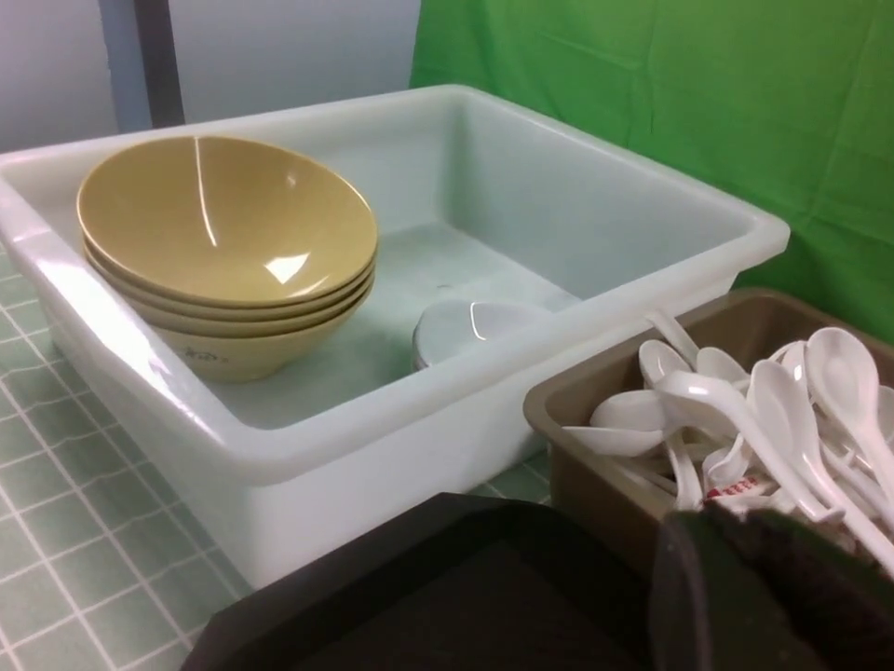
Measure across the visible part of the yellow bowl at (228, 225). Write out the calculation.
True size ≈ 21.6 cm
Edge pixels: (80, 221), (374, 221)
Size in pixels = 374 − 80 = 294 px
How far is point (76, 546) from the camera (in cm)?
52.4
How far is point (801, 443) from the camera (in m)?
0.513
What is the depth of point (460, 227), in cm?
95.1
